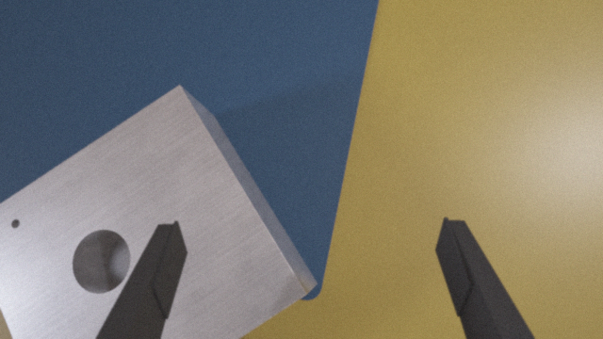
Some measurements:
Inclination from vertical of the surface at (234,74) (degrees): 90 degrees
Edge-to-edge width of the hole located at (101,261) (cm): 3 centimetres
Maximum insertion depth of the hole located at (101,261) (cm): 3 centimetres
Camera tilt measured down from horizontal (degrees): 77 degrees
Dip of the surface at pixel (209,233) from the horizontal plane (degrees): 0 degrees
